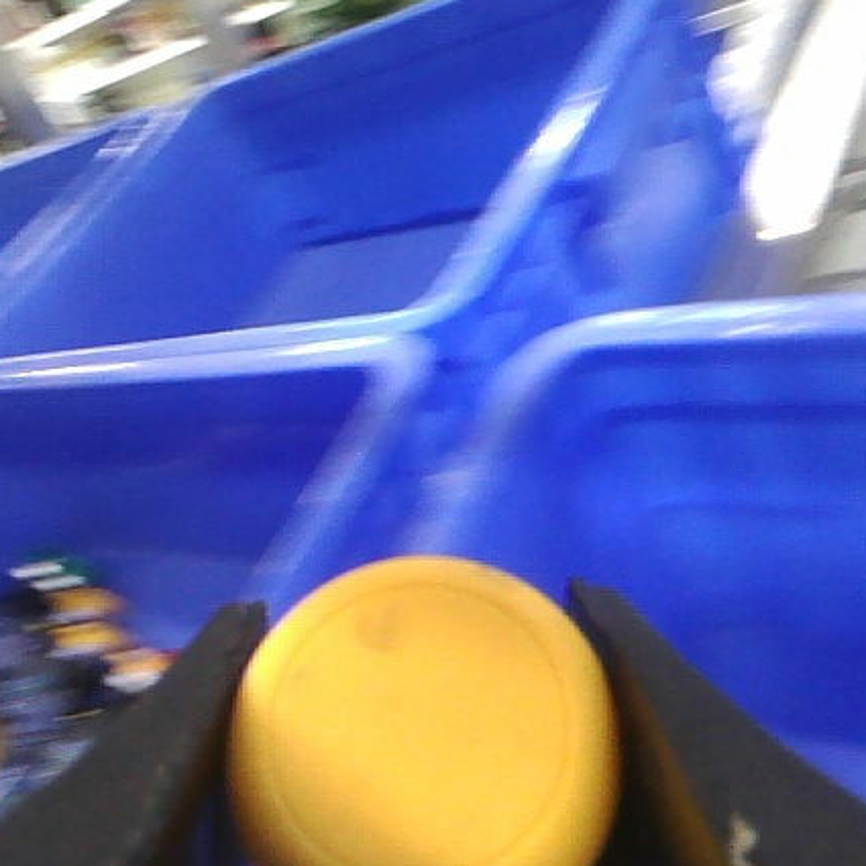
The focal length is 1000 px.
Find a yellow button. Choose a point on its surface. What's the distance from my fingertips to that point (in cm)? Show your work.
Where the fingertips would meet: at (422, 671), depth ≈ 11.7 cm
Yellow button: at (428, 740), depth ≈ 9.2 cm
Ahead = object depth - fingertip depth = 9.2 - 11.7 = -2.5 cm
Right of the fingertips ≈ 0.0 cm
Down from the fingertips ≈ 0.0 cm
Distance = sqrt(ahead^2 + right^2 + down^2) = sqrt((-2.5)^2 + 0.0^2 + 0.0^2) = 2.5 cm
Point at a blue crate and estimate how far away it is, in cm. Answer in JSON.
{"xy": [351, 190], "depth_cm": 79.5}
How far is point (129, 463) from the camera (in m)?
0.55
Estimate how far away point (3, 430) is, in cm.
59.3
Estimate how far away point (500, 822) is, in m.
0.09
